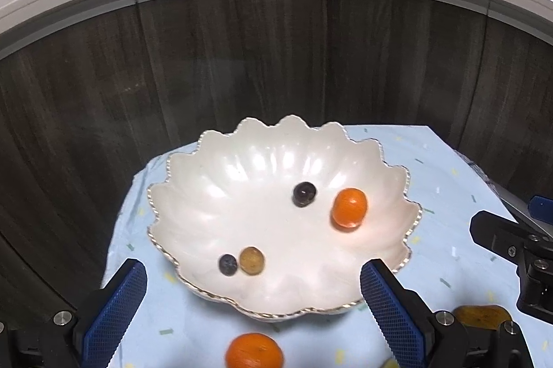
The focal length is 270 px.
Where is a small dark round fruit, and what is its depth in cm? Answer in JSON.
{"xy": [304, 192], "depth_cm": 32.1}
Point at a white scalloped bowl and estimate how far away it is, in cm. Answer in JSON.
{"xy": [223, 198], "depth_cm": 34.9}
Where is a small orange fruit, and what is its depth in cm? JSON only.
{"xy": [252, 359], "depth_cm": 17.4}
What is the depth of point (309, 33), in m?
0.566
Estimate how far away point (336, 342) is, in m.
0.209
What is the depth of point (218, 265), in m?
0.271
